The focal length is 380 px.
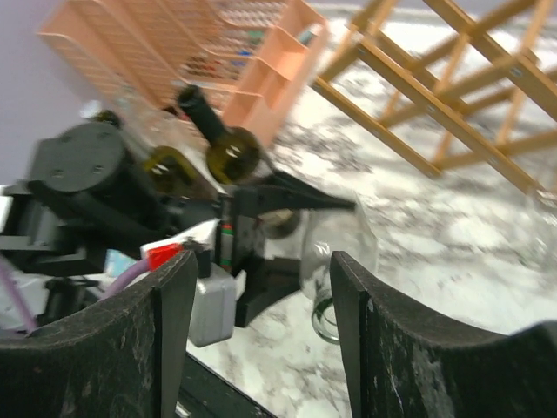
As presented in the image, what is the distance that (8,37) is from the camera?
645 millimetres

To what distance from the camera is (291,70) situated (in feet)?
2.398

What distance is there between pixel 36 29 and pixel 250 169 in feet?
1.773

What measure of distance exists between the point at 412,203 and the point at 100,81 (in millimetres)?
570

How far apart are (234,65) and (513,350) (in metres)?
0.781

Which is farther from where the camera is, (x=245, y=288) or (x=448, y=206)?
(x=448, y=206)

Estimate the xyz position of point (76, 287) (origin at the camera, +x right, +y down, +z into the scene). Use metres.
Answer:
(-0.304, 0.118, 0.562)

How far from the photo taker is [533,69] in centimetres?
32.4

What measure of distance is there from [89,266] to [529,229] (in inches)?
20.02

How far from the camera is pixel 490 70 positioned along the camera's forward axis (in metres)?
0.345

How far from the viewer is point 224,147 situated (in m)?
0.426

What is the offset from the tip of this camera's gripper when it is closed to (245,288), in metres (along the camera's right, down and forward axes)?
(-0.020, 0.042, 0.146)

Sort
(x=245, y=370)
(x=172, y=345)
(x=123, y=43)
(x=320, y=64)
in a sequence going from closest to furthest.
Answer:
1. (x=172, y=345)
2. (x=245, y=370)
3. (x=123, y=43)
4. (x=320, y=64)

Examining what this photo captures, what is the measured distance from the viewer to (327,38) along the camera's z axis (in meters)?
0.767

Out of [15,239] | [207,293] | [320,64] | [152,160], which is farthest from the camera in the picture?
[320,64]

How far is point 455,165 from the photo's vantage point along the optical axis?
51.1 centimetres

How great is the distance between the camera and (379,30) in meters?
0.410

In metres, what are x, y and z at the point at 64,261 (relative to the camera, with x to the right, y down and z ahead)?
(-0.169, 0.042, 0.297)

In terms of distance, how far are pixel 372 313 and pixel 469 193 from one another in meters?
0.510

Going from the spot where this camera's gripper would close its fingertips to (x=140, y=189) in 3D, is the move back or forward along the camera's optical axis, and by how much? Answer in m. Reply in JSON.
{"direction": "forward", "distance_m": 0.121}

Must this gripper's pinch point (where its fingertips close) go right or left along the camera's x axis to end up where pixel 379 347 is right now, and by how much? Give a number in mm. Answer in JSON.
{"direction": "right", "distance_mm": 27}

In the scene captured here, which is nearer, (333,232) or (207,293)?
(207,293)

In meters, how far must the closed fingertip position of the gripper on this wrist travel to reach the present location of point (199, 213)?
0.163

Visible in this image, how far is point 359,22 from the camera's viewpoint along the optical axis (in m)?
0.521

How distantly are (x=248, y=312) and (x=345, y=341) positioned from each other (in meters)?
0.168

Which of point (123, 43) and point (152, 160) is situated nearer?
point (152, 160)

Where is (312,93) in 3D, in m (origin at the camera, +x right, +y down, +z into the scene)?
(0.063, -0.218, 0.716)
